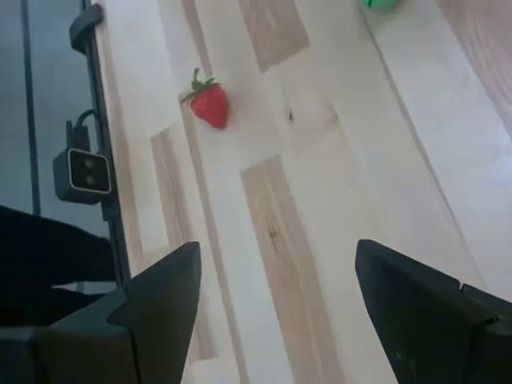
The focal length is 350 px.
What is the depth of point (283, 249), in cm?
26.2
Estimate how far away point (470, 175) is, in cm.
21.0
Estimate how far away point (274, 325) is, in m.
0.257
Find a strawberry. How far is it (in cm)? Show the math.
Pixel: (208, 104)
Opposite edges: (197, 117), (219, 84)
Size in pixels = √((219 − 197)² + (117 − 84)²) = 40 px
Physical size ≈ 3.3 cm
Distance from the camera = focal length × physical size / size in pixels = 350 × 3.3 / 40 = 28.9 cm
